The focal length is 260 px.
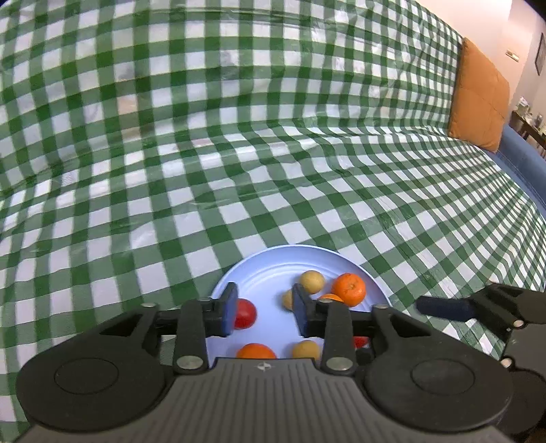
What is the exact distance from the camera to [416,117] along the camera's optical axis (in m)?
0.65

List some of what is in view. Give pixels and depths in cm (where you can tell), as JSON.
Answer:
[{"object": "orange cushion", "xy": [478, 99]}, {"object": "checked cloth", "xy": [238, 153], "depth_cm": 40.6}, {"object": "plate", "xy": [273, 262], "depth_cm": 27.9}, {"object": "yellow fruit", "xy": [306, 350], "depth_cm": 21.1}]

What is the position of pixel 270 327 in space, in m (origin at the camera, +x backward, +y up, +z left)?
(-0.240, -0.102, -0.005)

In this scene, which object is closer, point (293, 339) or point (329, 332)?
point (329, 332)

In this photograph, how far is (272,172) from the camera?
393 mm

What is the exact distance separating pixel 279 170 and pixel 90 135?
33.1 centimetres

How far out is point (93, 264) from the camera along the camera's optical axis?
24.9 centimetres

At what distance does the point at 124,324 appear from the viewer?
7.6cm

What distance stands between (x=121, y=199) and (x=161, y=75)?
21.5 centimetres

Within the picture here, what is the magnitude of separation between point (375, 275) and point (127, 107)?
0.46 metres

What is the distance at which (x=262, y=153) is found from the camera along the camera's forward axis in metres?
0.42

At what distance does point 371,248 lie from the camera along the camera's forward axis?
33.6 centimetres

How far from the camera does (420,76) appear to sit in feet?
1.85

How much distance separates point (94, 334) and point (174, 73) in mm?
418

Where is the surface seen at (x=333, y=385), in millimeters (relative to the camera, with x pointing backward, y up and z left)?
(-51, -38, -16)

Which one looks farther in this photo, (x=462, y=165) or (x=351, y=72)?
(x=462, y=165)

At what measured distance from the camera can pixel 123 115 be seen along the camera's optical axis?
1.133 ft

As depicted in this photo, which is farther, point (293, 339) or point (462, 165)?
point (462, 165)
